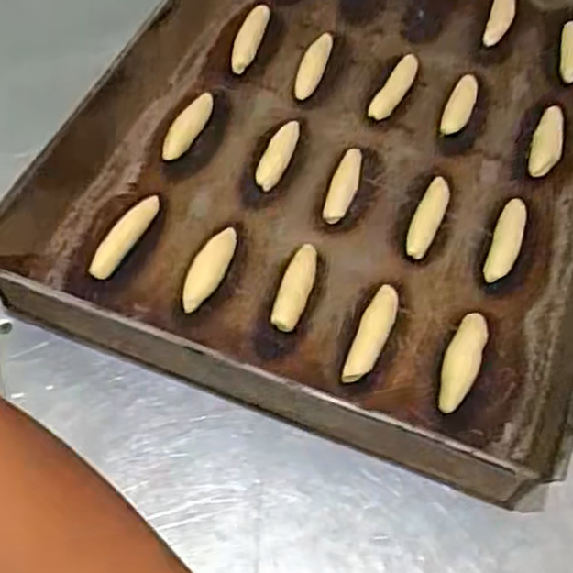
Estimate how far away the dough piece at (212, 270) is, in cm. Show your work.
Edges: (231, 226), (184, 312)
Real size ≈ 6.7 cm
Size in pixels = √((231 - 184)² + (312 - 226)²) = 98 px
Focal length ≈ 710 px
Depth = focal length × real size / size in pixels = 710 × 6.7 / 98 = 48.5 cm
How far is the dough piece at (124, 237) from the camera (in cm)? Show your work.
Edges: (156, 195), (92, 277)
Real size ≈ 7.2 cm
Size in pixels = √((156 - 92)² + (277 - 195)²) = 104 px
Depth = focal length × real size / size in pixels = 710 × 7.2 / 104 = 49.2 cm
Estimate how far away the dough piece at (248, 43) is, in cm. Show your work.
Edges: (264, 4), (234, 73)
Real size ≈ 6.3 cm
Size in pixels = √((264 - 234)² + (73 - 4)²) = 75 px
Depth = focal length × real size / size in pixels = 710 × 6.3 / 75 = 59.6 cm
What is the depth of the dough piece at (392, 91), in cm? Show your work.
Edges: (416, 57), (373, 120)
Real size ≈ 6.1 cm
Size in pixels = √((416 - 373)² + (120 - 57)²) = 76 px
Depth = focal length × real size / size in pixels = 710 × 6.1 / 76 = 57.0 cm
